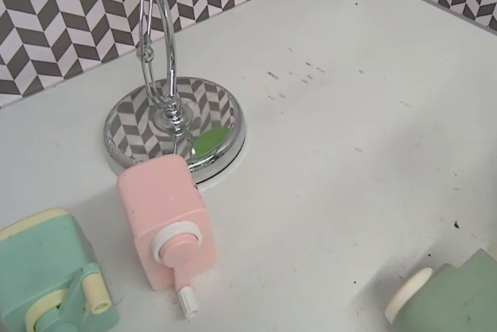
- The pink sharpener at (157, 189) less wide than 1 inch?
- no
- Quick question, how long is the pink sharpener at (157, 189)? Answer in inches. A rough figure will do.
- ~4 inches
